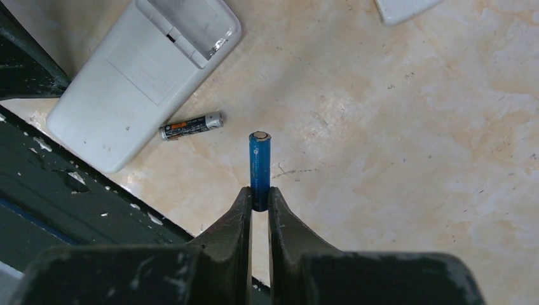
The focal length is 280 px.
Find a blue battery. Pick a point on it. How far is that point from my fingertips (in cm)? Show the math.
Where the fingertips would meet: at (262, 192), depth ≈ 14.9 cm
Blue battery: at (259, 138), depth ≈ 12.7 cm
Forward = object depth - fingertip depth = 12.7 - 14.9 = -2.2 cm
Right of the fingertips ≈ -0.1 cm
Down from the fingertips ≈ -2.8 cm
Distance = √(forward² + right² + down²) = √((-2.2)² + (-0.1)² + (-2.8)²) = 3.6 cm
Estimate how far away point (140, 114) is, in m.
0.167
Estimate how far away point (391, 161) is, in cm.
19.7
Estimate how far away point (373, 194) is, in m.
0.208
